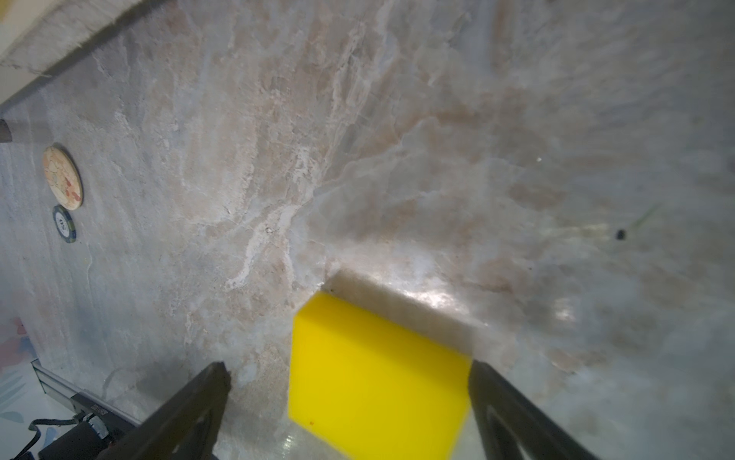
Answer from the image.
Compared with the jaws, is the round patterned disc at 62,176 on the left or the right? left
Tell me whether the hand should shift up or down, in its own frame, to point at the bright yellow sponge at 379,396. down
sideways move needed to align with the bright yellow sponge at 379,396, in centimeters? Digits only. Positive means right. +1.5
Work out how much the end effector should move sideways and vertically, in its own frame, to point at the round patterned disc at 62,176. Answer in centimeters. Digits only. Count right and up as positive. (-27.0, +2.1)
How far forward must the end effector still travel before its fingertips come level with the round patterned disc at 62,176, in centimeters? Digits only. 18.2
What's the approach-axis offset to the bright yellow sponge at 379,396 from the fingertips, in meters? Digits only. 0.011
